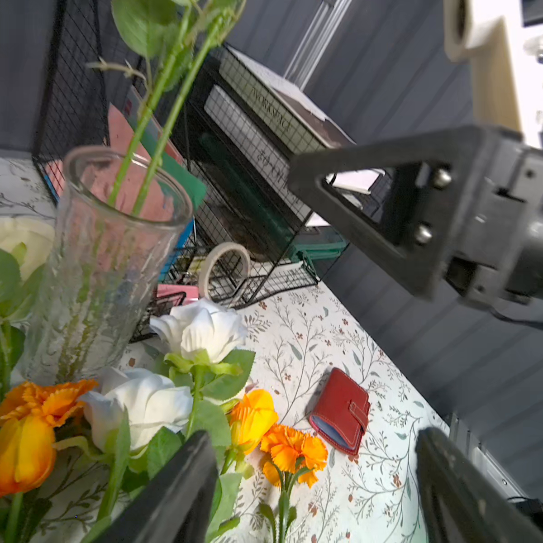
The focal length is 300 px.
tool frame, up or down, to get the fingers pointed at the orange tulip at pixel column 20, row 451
down
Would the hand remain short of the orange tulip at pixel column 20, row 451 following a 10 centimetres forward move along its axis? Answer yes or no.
No.
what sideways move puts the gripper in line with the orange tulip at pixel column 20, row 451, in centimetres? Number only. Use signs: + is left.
17.9
